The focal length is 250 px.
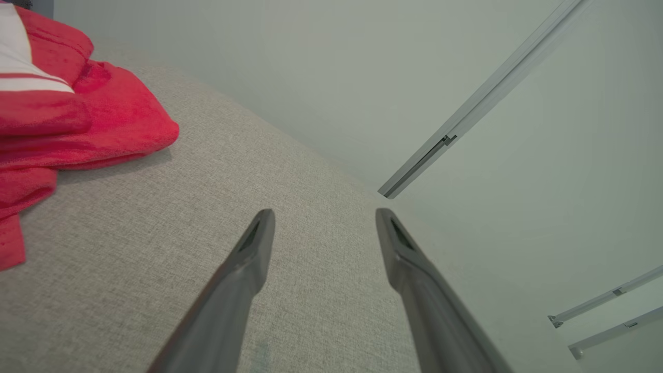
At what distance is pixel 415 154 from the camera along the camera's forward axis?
0.689m

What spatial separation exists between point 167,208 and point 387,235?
17.3 cm

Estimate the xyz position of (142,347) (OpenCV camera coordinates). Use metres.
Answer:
(-0.098, 0.089, 0.130)

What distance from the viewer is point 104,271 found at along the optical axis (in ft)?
0.466

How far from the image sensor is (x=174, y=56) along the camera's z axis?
1.924 ft

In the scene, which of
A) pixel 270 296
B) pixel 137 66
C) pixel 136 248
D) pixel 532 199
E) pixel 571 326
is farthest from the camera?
pixel 571 326

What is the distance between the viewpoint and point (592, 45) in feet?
1.661

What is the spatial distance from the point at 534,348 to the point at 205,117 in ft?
1.974

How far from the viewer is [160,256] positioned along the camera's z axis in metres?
0.164

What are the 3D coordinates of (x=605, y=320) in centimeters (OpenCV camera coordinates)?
(102.0, 51.8, 86.2)

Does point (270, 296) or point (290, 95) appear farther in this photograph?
point (290, 95)

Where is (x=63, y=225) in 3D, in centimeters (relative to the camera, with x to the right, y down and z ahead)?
(-15.8, 2.7, 14.5)

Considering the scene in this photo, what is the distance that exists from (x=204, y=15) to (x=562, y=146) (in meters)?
0.921

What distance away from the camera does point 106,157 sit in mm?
168

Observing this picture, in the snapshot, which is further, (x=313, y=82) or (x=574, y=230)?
(x=574, y=230)

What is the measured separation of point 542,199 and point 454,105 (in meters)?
0.417

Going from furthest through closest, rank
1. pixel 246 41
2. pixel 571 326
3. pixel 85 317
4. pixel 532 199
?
pixel 571 326
pixel 532 199
pixel 246 41
pixel 85 317

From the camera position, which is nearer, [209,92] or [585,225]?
[209,92]

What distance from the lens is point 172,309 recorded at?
14.9 cm

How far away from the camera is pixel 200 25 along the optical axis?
54.9 centimetres

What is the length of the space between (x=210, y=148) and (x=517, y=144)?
0.731m

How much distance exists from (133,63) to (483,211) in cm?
89.0

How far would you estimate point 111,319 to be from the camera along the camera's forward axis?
130 mm
